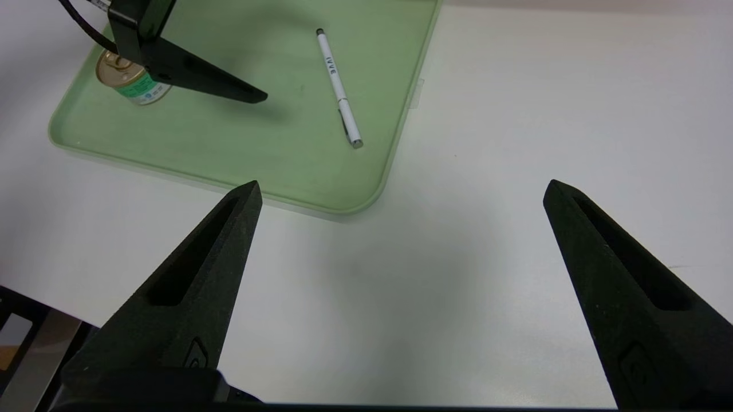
If you measured straight from the surface at [621, 37] to the surface at [580, 100] with a ruler, what would you get? Reply in plain English.
=> My estimate is 2.7 inches.
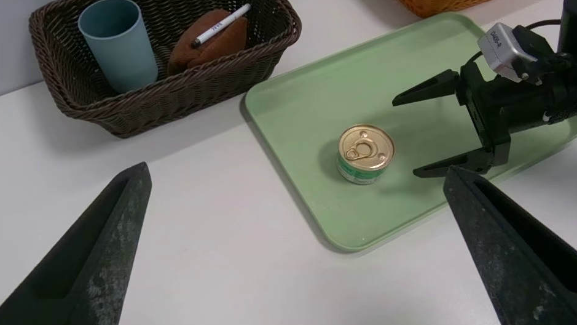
If you measured straight from the surface at [259, 202] to the surface at [243, 226] with a ruler, what would you get? Reply in plain English.
=> My estimate is 1.4 inches.
